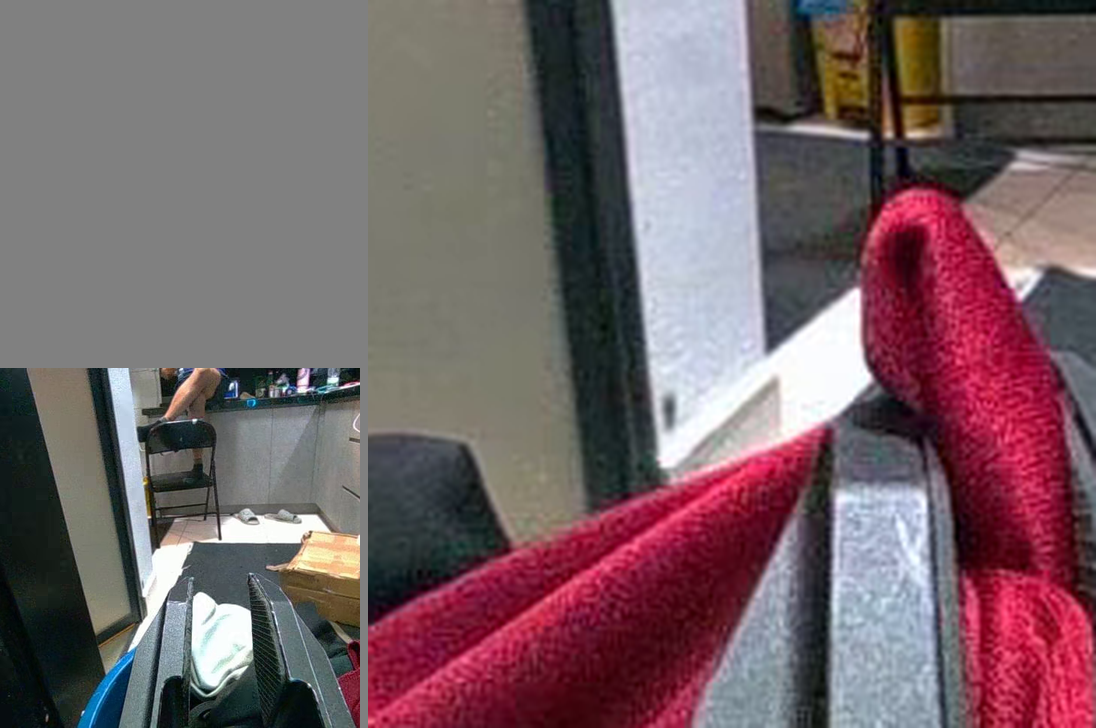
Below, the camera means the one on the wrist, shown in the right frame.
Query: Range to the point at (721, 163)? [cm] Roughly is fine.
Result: 128
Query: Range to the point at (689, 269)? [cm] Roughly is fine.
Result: 126
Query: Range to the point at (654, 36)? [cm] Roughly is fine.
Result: 116
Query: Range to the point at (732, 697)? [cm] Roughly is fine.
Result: 8
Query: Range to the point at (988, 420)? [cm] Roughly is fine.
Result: 9
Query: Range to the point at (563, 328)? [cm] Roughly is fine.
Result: 118
